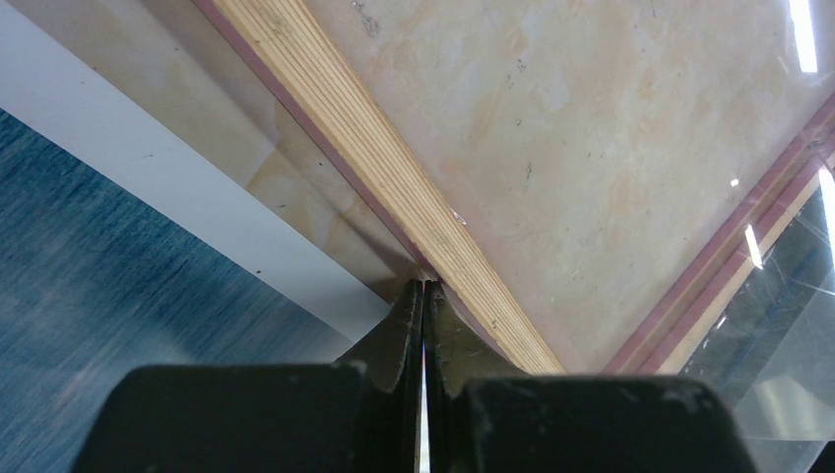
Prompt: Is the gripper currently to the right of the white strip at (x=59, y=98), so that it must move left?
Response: Yes.

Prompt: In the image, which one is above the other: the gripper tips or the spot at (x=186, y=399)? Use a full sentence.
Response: In the image, the gripper tips are above the spot at (x=186, y=399).

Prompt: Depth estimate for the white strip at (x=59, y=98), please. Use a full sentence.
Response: The camera sees the white strip at (x=59, y=98) at a depth of 0.087 meters.

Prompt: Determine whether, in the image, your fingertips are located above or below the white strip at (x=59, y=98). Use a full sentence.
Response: The fingertips appear below the white strip at (x=59, y=98) in the image.

